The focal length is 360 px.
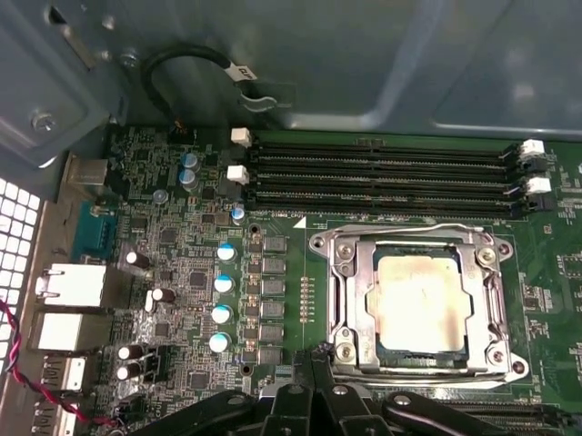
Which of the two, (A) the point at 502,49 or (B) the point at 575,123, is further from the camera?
(B) the point at 575,123

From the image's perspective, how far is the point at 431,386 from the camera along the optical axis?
0.536 feet

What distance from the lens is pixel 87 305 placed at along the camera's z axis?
0.477 ft

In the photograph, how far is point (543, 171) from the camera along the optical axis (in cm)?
17.7

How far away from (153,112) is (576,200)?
23.0 centimetres

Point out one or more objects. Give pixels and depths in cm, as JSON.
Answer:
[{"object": "cpu", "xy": [421, 302], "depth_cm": 16.8}]

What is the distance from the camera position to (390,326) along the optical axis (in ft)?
0.543

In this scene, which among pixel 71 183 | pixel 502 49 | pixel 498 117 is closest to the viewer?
pixel 502 49

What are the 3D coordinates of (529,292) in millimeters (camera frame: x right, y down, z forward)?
(120, 35, 178)

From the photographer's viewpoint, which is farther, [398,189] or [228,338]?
[398,189]

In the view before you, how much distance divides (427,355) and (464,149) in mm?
112

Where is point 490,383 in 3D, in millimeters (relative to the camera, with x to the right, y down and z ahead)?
(93, 75, 165)

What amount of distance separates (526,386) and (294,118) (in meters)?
0.174

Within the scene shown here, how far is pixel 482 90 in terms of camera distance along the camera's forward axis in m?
0.164

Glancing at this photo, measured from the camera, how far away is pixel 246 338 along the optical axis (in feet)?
0.556

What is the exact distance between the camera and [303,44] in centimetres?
14.5

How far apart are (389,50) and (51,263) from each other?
0.166m

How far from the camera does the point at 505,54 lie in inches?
5.60
